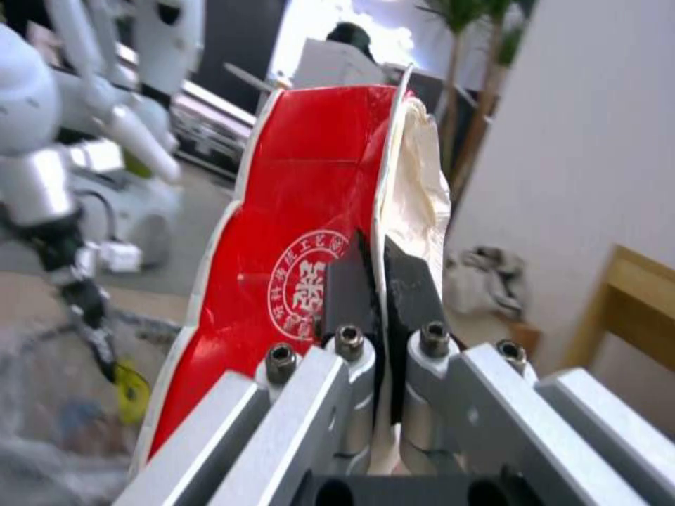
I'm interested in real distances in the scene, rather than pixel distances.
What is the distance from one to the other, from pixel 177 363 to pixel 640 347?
1.750 meters

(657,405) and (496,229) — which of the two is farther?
(496,229)

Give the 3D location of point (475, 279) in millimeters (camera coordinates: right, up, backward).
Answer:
(570, -83, -1412)

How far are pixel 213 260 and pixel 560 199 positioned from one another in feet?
6.384

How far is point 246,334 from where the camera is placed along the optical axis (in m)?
0.134

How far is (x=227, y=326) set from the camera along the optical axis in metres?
0.137

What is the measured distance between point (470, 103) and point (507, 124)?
34.57 inches

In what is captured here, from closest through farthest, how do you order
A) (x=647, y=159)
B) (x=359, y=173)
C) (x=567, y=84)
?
(x=359, y=173)
(x=647, y=159)
(x=567, y=84)

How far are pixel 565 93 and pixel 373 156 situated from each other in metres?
2.044

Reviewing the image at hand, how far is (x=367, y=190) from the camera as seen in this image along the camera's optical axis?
0.144 m

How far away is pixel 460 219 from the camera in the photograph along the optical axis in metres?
2.098

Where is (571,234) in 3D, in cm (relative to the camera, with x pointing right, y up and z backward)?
(112.7, 6.6, -163.6)

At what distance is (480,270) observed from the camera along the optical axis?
1.453 m

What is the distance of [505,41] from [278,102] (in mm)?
2684

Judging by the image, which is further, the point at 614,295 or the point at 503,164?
the point at 503,164

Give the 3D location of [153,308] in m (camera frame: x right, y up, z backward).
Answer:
(-0.624, -0.142, -1.155)

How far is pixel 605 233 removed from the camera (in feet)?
5.035

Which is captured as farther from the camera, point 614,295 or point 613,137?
point 613,137

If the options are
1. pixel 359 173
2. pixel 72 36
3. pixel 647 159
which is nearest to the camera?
pixel 359 173

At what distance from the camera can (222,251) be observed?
0.492 feet

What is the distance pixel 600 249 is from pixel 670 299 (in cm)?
52.6

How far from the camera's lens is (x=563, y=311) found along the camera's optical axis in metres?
1.618

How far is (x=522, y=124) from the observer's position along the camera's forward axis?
188.6 centimetres
